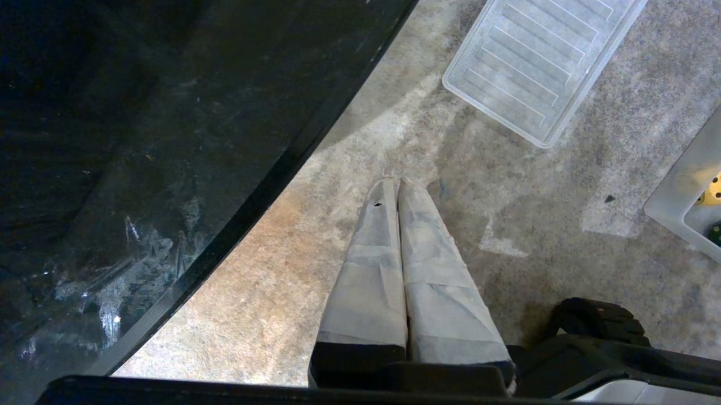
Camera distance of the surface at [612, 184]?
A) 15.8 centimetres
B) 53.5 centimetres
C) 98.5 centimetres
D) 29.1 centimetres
B) 53.5 centimetres
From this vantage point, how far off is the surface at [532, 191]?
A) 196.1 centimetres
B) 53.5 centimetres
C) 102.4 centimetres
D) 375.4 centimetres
B) 53.5 centimetres
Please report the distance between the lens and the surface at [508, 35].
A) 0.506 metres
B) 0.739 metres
A) 0.506 metres
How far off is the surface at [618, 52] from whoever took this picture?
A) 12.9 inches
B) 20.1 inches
B) 20.1 inches
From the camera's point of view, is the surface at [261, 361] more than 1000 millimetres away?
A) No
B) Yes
A) No
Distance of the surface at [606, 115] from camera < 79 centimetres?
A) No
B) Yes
B) Yes
